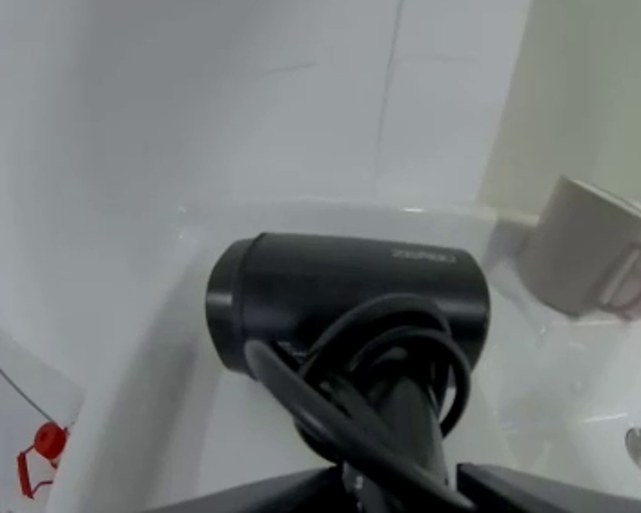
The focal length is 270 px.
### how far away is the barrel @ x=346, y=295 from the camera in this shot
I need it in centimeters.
Close to 10.6 centimeters.

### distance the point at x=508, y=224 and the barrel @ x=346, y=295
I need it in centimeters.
They're about 19.0 centimeters apart.

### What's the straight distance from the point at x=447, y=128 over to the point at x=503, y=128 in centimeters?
Roughly 5.2 centimeters in a straight line.

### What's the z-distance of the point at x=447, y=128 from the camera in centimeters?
Looks like 21.4 centimeters.

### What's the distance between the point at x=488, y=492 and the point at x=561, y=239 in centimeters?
Close to 19.4 centimeters.

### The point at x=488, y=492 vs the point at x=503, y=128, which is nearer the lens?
The nearer one is the point at x=488, y=492.

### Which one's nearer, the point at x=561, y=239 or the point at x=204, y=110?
The point at x=561, y=239 sits closer.

